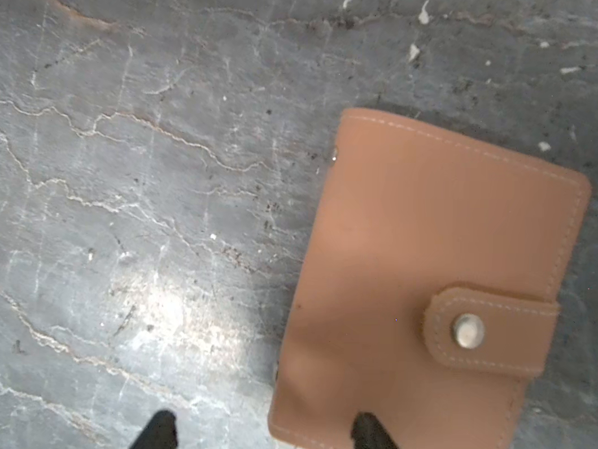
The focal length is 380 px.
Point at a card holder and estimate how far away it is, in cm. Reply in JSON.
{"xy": [423, 296], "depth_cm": 11.9}
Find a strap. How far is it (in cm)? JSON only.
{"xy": [489, 331], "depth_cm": 11.4}
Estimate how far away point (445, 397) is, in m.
0.120
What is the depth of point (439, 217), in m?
0.118
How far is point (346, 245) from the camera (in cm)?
12.2
